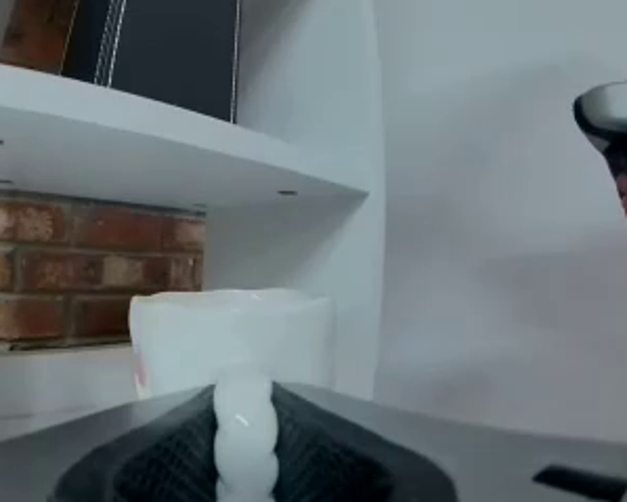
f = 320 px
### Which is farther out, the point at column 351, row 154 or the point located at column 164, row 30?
the point at column 351, row 154

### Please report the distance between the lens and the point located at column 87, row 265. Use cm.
33.2 cm

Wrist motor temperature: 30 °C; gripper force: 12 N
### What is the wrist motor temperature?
The wrist motor temperature is 30 °C.

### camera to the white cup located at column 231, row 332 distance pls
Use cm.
11.0 cm

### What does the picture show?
A gripper is holding a white cup by its handle near a white shelf with a brick surface behind it and a dark object on top.

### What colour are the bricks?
The bricks are reddish brown.

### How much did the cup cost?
I can't tell the cup's price from the photo.

